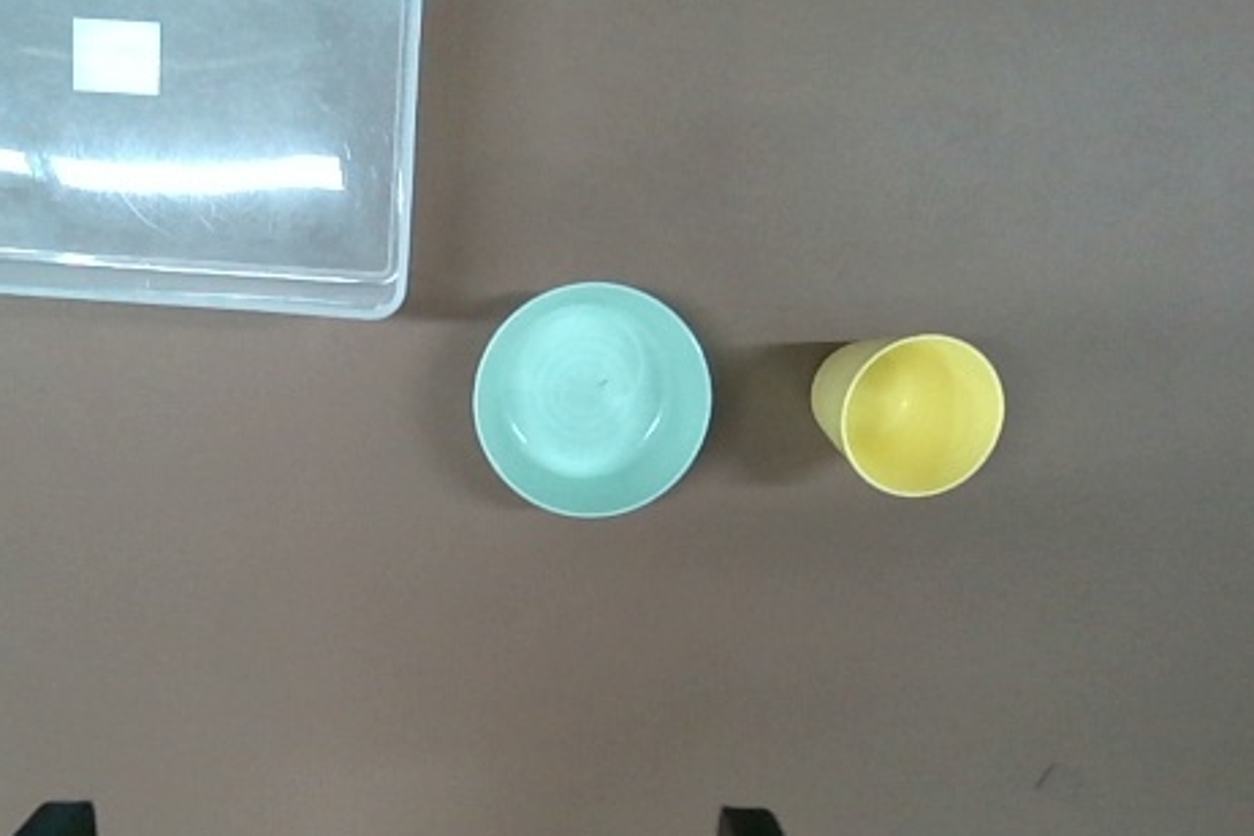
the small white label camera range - 54 centimetres
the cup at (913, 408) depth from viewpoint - 56 centimetres
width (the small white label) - 4 centimetres
